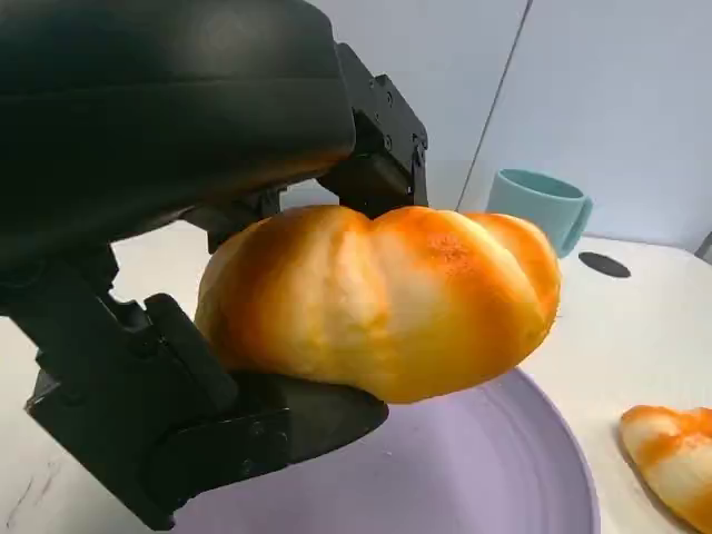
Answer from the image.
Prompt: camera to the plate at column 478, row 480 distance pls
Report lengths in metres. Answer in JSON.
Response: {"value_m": 0.217}

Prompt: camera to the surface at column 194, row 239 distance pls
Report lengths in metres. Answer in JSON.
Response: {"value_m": 0.382}

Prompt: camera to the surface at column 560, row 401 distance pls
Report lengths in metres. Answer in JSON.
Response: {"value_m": 0.292}

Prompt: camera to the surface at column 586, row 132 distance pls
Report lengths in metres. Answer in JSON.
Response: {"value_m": 0.470}

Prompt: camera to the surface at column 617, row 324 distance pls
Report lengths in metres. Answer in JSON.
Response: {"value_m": 0.394}

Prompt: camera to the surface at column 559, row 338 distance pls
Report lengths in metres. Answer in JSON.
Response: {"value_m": 0.355}

